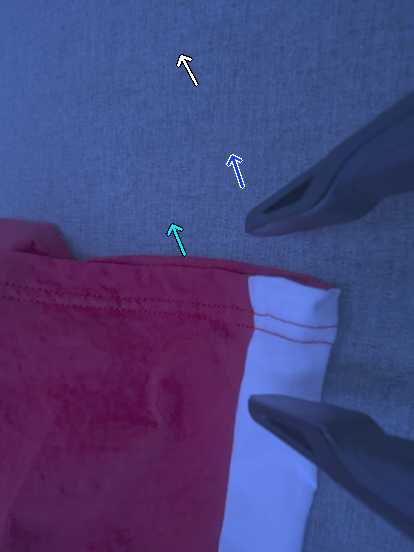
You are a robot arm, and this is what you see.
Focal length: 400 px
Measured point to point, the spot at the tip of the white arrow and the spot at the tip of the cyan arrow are 0.060 m apart.
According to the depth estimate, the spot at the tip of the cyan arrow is 0.156 m from the camera.
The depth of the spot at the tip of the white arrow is 0.149 m.
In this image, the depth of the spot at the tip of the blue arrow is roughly 0.137 m.
